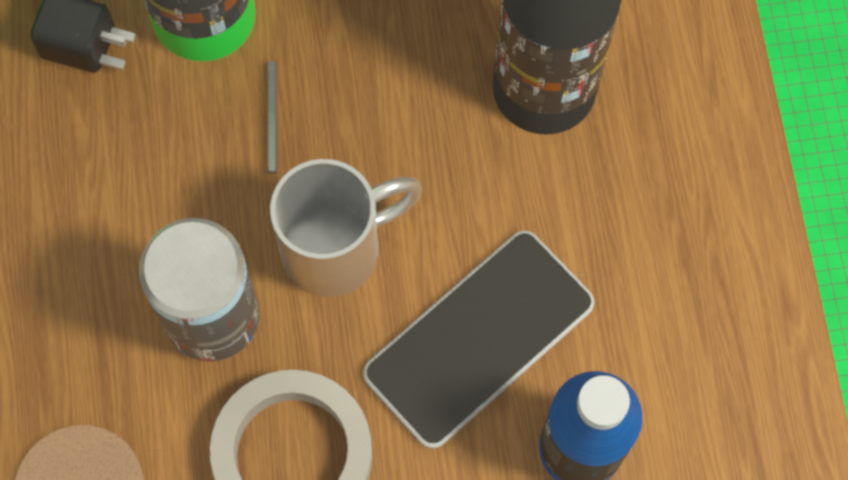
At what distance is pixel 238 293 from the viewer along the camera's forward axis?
107.9cm

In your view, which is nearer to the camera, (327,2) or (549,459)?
(549,459)

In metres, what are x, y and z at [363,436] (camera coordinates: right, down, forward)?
(-0.040, 0.131, 1.141)

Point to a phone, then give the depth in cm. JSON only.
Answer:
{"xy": [478, 339], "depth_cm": 117.8}

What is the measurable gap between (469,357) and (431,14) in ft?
0.860

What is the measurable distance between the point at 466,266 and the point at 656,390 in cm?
15.7

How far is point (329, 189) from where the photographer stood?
117.6 centimetres

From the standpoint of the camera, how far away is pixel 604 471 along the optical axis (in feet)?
3.599

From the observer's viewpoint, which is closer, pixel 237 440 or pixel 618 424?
pixel 618 424

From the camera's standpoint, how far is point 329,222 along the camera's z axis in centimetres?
120.7

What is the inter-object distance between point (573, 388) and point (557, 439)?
0.034 metres

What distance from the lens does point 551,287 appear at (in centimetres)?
118.9

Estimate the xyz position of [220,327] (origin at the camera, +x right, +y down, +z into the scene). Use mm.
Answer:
(-131, 56, 1103)

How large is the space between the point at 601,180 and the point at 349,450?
0.267 m

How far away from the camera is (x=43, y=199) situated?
1215mm

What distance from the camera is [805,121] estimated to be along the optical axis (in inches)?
87.26

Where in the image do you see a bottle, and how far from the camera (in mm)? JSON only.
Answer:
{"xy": [590, 427], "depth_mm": 1036}

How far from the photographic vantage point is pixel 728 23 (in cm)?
126.0
